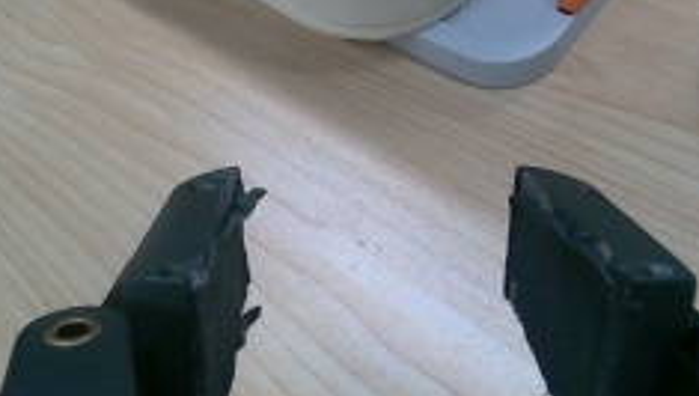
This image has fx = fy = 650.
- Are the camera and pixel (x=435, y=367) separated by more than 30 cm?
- Nope.
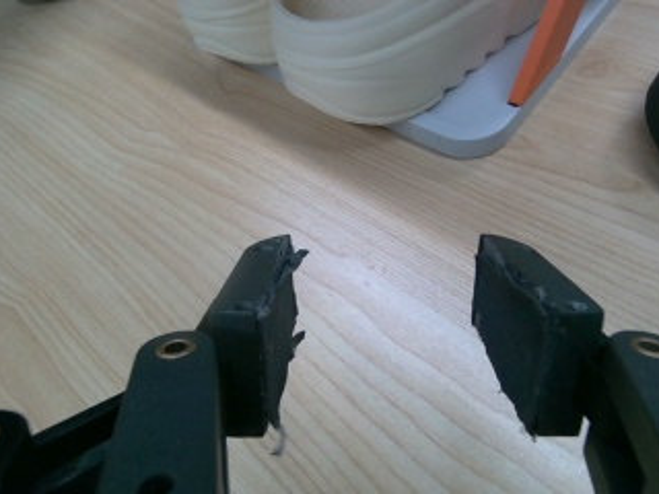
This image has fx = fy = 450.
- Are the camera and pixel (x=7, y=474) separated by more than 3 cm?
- Yep.
